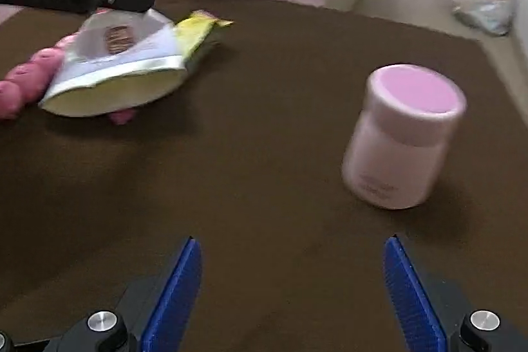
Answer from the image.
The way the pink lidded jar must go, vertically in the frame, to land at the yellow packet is up.
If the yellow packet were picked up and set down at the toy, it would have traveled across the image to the left.
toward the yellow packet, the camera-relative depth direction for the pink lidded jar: farther
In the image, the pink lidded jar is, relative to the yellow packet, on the right.
